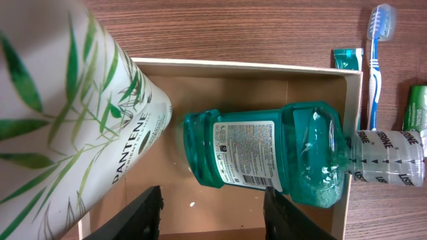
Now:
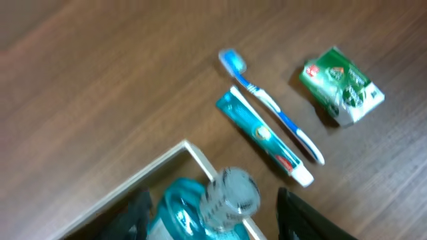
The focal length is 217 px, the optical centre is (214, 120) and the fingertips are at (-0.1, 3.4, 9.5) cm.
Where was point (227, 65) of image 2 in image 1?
[376, 22]
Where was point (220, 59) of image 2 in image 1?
[375, 10]
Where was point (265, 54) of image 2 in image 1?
[407, 41]
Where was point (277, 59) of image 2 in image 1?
[411, 55]
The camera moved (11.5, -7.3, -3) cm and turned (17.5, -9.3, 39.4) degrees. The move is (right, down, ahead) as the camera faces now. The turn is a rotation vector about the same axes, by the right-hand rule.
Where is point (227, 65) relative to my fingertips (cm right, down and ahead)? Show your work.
Same point in image 1: (376, 22)
Lens distortion: small
Corrected for the turn = (376, 22) rotated by (-17.5, 9.3, -39.4) degrees = (326, -1)
Parallax in x = 326 - 227 = 99 px
Pixels from centre = 326 - 214 = 112 px
Depth = (focal length * move right - pixels from centre * move ahead) / parallax = (217 * 11.5 - 112 * (-3)) / 99 = (2495.5 - (-336)) / 99 = 2831.5 / 99 = 28.6 cm
Right of the camera = (x - centre x) * depth / focal length = (227 - 214) * 28.6 / 217 = 1.7 cm
Down from the camera = (y - centre y) * depth / focal length = (65 - 120) * 28.6 / 217 = -7.2 cm
Offset = (right, down, depth) - fingertips = (1.7, -7.2, 28.6) - (-0.1, 3.4, 9.5) = (1.8, -10.6, 19.1) cm
Would the fingertips close on that exact spot? no
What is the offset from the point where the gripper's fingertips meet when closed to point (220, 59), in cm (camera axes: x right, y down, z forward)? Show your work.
Same point in image 1: (375, 10)
Lens distortion: small
Corrected for the turn = (375, 10) rotated by (-17.5, 9.3, -39.4) degrees = (317, -6)
Parallax in x = 317 - 220 = 97 px
Pixels from centre = 317 - 214 = 103 px
Depth = (focal length * move right - pixels from centre * move ahead) / parallax = (217 * 11.5 - 103 * (-3)) / 97 = (2495.5 - (-309)) / 97 = 2804.5 / 97 = 28.9 cm
Right of the camera = (x - centre x) * depth / focal length = (220 - 214) * 28.9 / 217 = 0.8 cm
Down from the camera = (y - centre y) * depth / focal length = (59 - 120) * 28.9 / 217 = -8.1 cm
Offset = (right, down, depth) - fingertips = (0.8, -8.1, 28.9) - (-0.1, 3.4, 9.5) = (0.9, -11.5, 19.4) cm
Would the fingertips close on that exact spot? no
